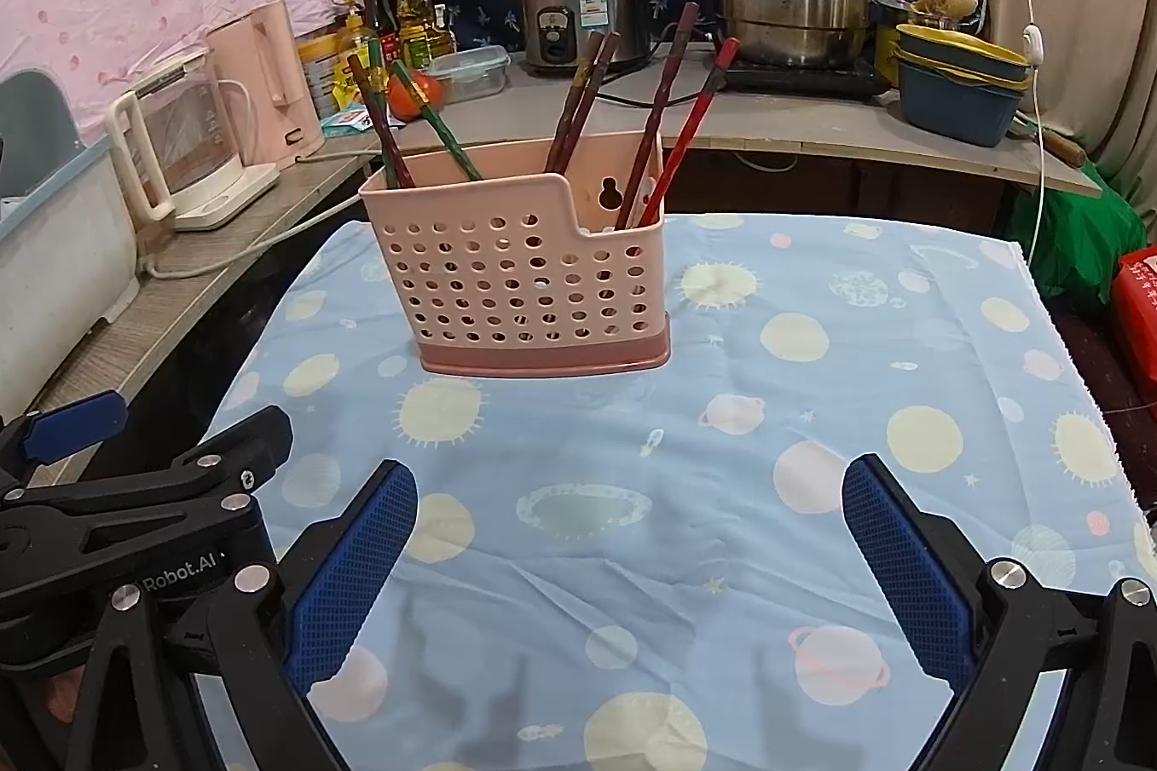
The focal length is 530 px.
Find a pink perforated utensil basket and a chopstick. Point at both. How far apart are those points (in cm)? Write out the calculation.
Pink perforated utensil basket: pixel (511, 279), depth ≈ 31.5 cm
Chopstick: pixel (629, 198), depth ≈ 32.8 cm
Offset across the image ≈ 8.9 cm
Depth offset = 32.8 - 31.5 = 1.3 cm
Distance = √(offset across the image² + depth offset²) = √(8.9² + 1.3²) = 9.0 cm
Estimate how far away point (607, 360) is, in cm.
35.7
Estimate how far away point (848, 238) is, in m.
0.471
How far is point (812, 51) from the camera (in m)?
0.724
